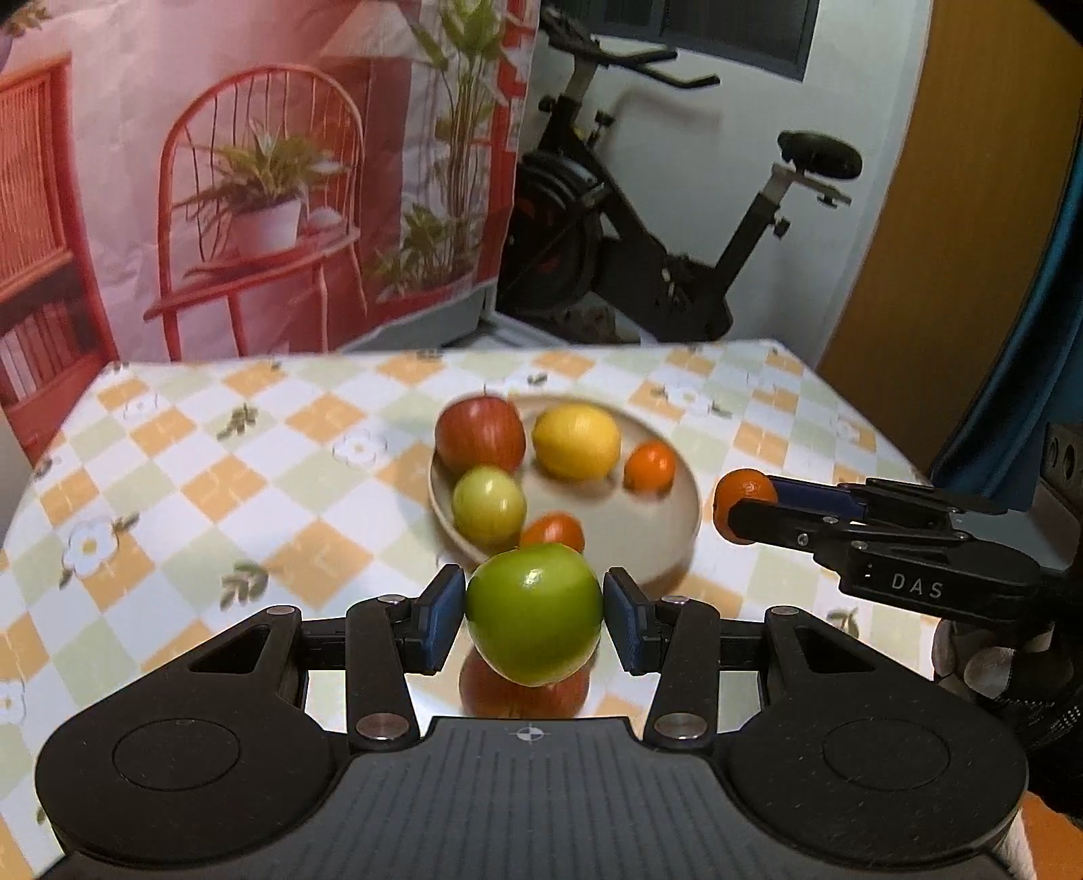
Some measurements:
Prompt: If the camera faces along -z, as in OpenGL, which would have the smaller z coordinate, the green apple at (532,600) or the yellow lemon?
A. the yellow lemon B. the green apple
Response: A

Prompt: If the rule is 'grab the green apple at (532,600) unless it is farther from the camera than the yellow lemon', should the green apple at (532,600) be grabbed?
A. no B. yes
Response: B

